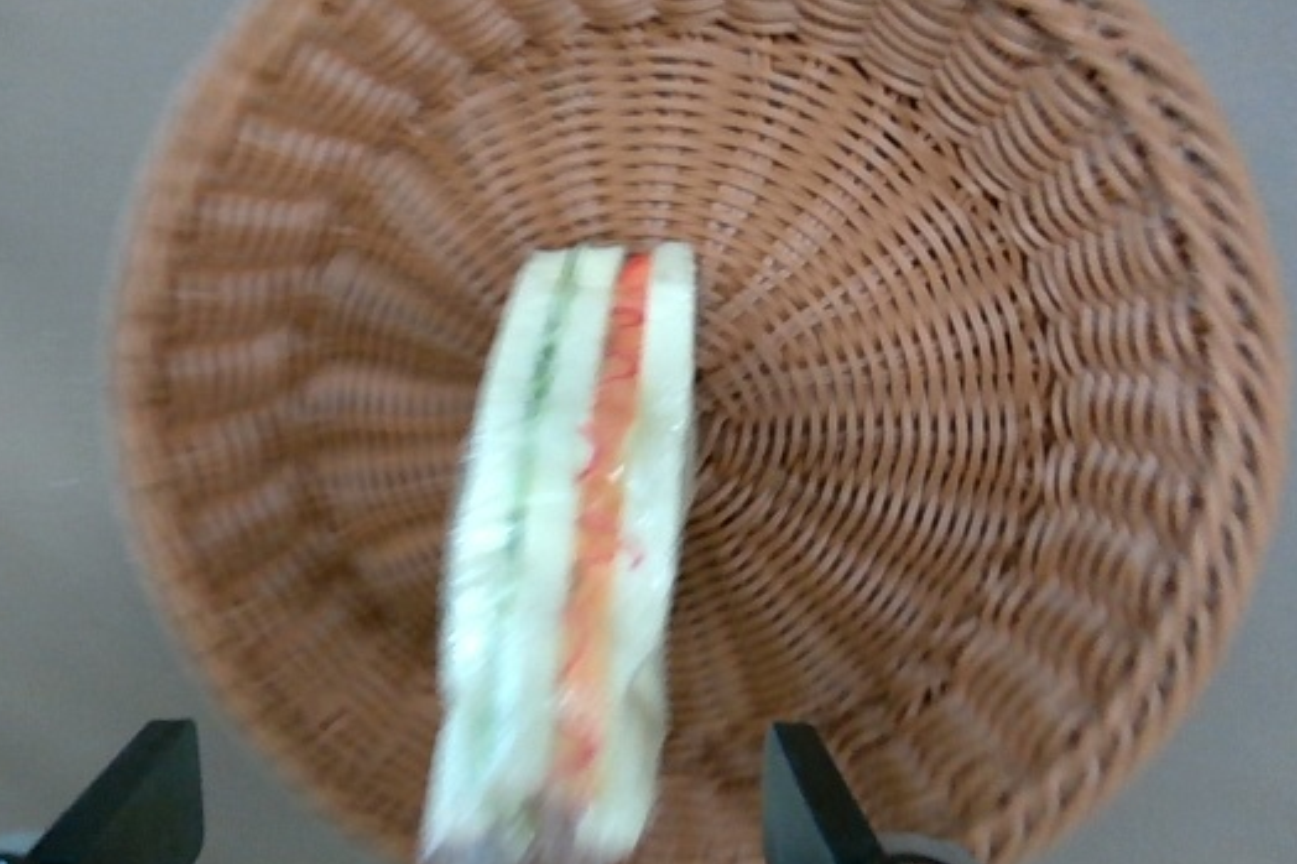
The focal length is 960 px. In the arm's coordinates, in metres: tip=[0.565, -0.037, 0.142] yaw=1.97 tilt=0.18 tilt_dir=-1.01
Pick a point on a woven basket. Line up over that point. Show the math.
Woven basket: at (788, 48)
Where the gripper would land: (532, 645)
Gap right in the picture ≈ 0.052 m
Gap up in the picture ≈ 0.131 m
Picture right, in the arm's axes = (cos(yaw), sin(yaw)) = (cos(1.97), sin(1.97)) = (-0.389, 0.921)
Picture up, in the arm's axes = (-sin(yaw), cos(yaw)) = (-0.921, -0.389)
Move = gap right × picture right + gap up × picture up = 0.052 × (-0.389, 0.921) + 0.131 × (-0.921, -0.389) = (-0.141, -0.003) m
Target = tip + move = (0.565, -0.037) + (-0.141, -0.003) = (0.424, -0.040) m
Length of the move = √((-0.141)² + (-0.003)²) = 0.141 m
Already lined up (within 0.02 m)? 0.141 ≥ 0.02, so no
